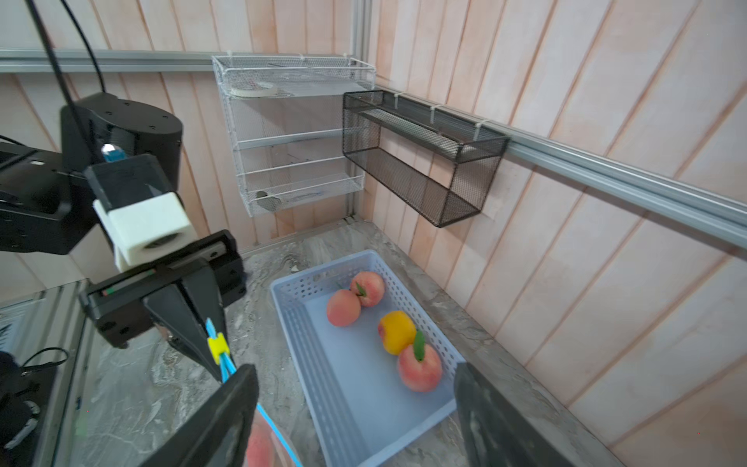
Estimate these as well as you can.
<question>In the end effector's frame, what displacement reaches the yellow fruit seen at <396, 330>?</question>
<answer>right: 0.070 meters, then down: 0.296 meters, then forward: 0.305 meters</answer>
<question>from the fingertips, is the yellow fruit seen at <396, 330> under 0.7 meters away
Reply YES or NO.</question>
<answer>YES</answer>
